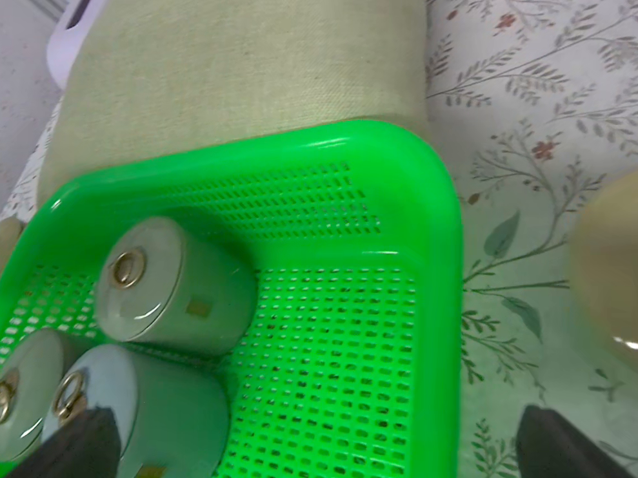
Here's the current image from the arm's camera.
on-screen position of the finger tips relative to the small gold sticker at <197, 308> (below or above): Below.
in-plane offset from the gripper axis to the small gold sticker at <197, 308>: Left by 81 mm, down by 105 mm.
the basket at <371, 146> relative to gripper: Right by 27 mm, up by 5 mm, forward by 154 mm.
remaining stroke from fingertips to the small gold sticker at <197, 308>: 161 mm.
